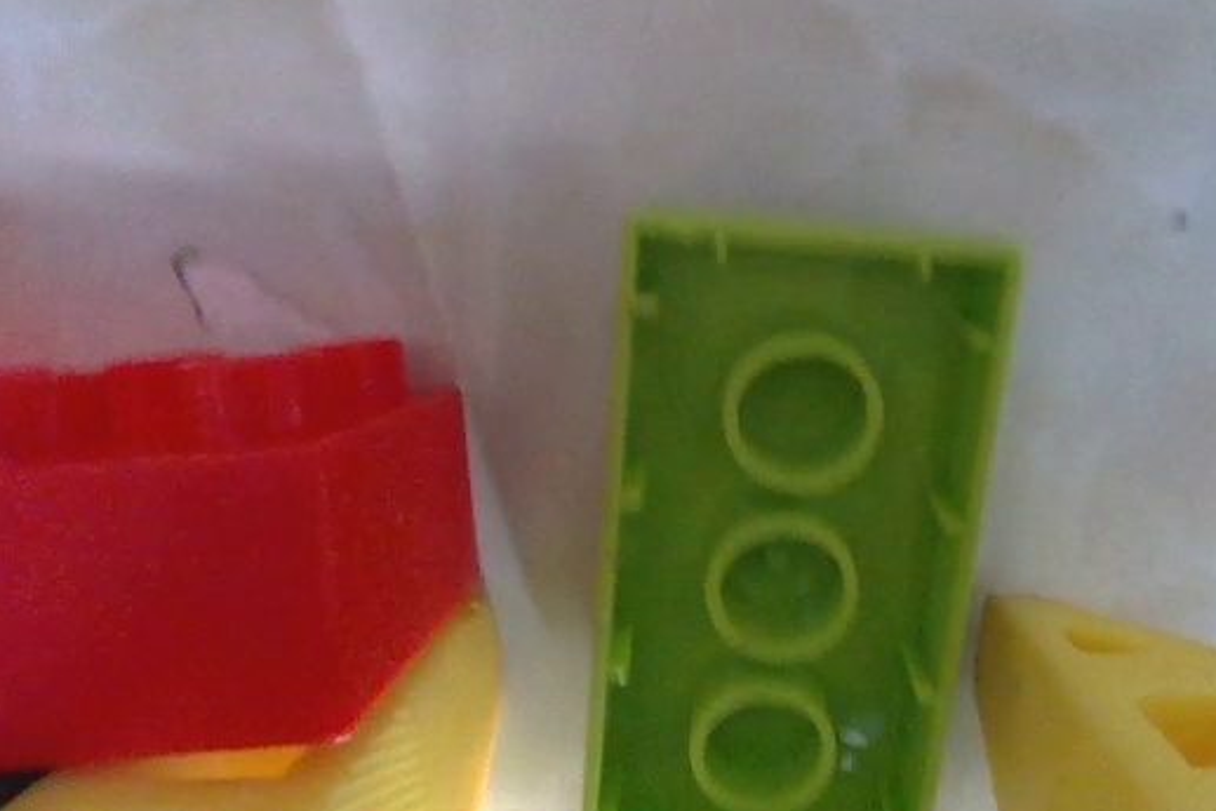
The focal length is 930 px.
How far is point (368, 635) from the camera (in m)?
0.064
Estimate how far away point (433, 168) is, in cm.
8.4
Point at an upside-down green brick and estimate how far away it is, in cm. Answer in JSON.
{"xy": [793, 567], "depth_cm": 8.8}
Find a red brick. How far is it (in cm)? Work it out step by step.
Location: (205, 530)
Edges: (206, 355), (236, 749)
Span in the image = sqrt((236 - 206)^2 + (749 - 355)^2) = 395 px
True span: about 2.6 cm
Depth = focal length * true span / span in the image = 930 * 2.6 / 395 = 6.1 cm
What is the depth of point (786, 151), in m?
0.084
